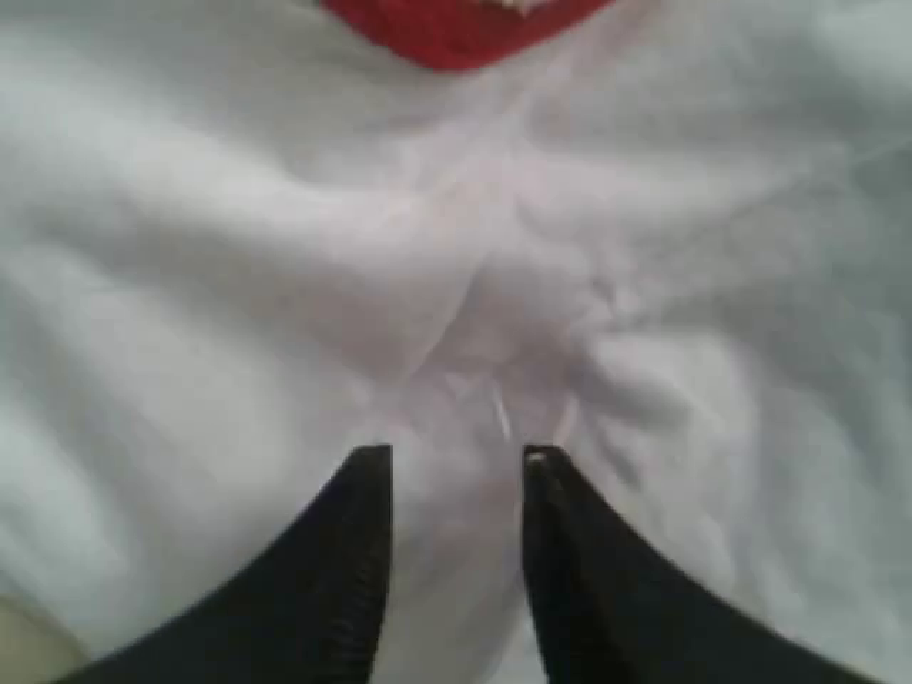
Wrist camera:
How far are you from the T-shirt at (215,285)? Measure from the fingertips. (in centimetres)
=> Around 7.1cm
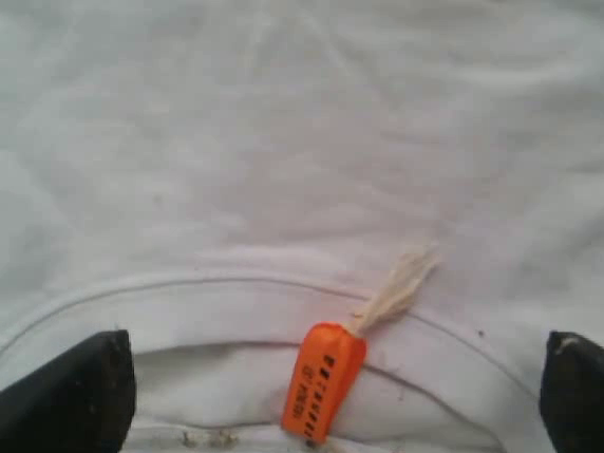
How far are you from the ribbed collar at (212,301)? Measure from the fingertips. (in centimetres)
=> Around 5.0cm
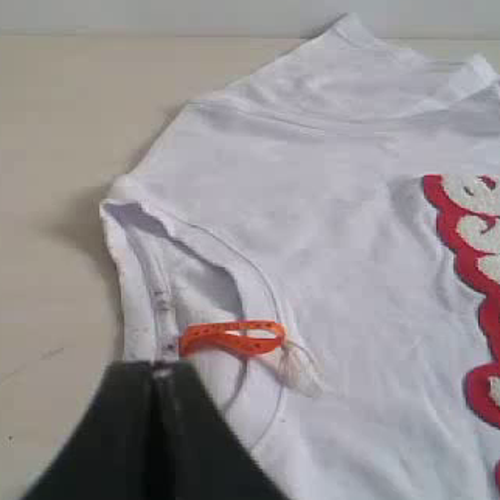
How far are you from the orange tag at (232,339)? Measure from the fingertips. (in centimetres)
=> Around 24.2cm
